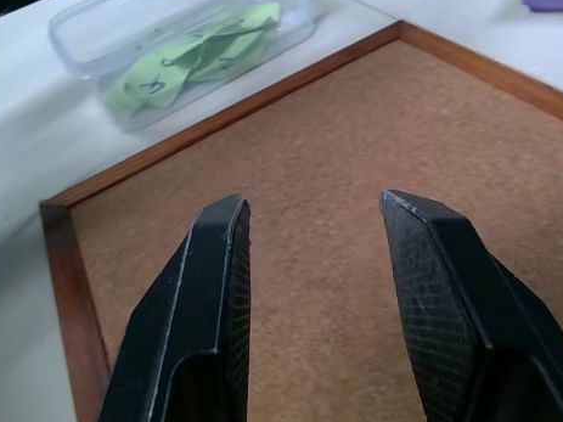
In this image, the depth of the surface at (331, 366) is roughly 0.20 m.
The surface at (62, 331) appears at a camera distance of 0.24 m.
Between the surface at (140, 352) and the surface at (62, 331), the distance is 0.21 m.
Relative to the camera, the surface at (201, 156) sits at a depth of 0.31 m.
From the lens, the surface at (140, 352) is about 0.06 m away.
